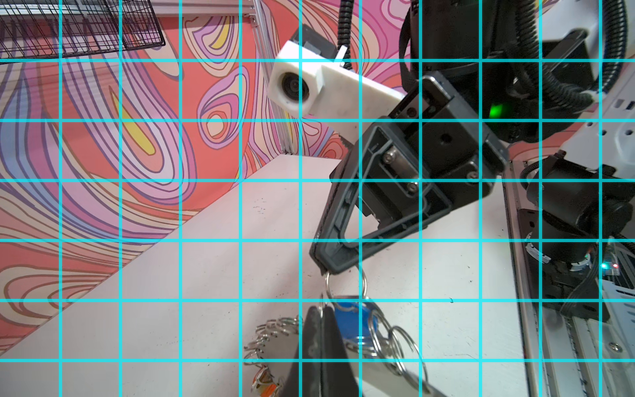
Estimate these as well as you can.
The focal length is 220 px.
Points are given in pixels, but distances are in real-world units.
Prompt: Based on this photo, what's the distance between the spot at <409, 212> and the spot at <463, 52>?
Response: Going straight from the spot at <409, 212> to the spot at <463, 52> covers 116 mm.

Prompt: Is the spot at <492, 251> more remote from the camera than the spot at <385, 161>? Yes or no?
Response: Yes.

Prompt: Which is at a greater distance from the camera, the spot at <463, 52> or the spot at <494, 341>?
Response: Between the spot at <463, 52> and the spot at <494, 341>, the object deeper in the scene is the spot at <494, 341>.

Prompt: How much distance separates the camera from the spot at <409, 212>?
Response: In this image, the depth of the spot at <409, 212> is roughly 133 mm.

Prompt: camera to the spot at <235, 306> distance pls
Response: The depth of the spot at <235, 306> is 372 mm.

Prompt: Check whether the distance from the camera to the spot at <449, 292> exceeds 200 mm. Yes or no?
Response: Yes.

